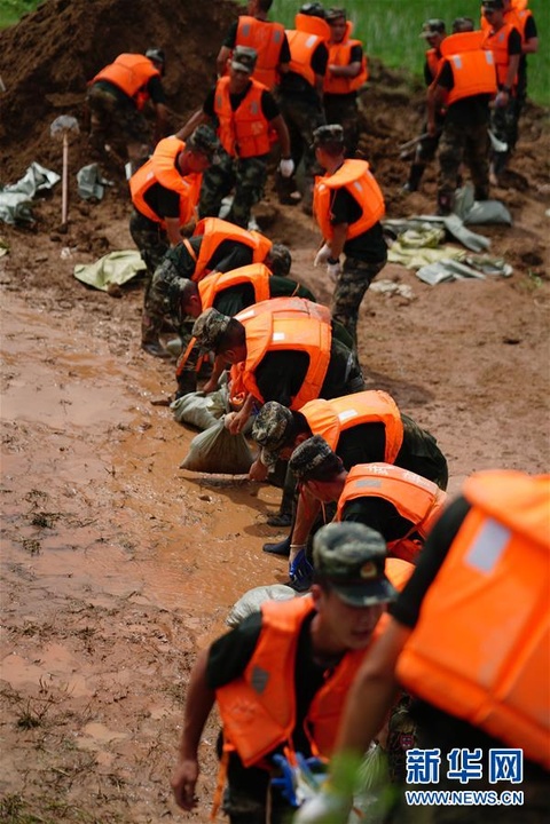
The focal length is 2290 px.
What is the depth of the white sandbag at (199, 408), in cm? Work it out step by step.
Endpoints: (174, 418), (229, 402)
True size ≈ 37.5 cm
Size in pixels = √((229 - 174)² + (418 - 402)²) = 57 px
Distance = focal length · true size / size in pixels = 2290 · 37.5 / 57 = 1506.6 cm
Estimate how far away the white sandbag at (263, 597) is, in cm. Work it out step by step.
Endpoints: (226, 622), (294, 590)
True size ≈ 34.3 cm
Size in pixels = √((294 - 226)² + (622 - 590)²) = 75 px
Distance = focal length · true size / size in pixels = 2290 · 34.3 / 75 = 1047.3 cm
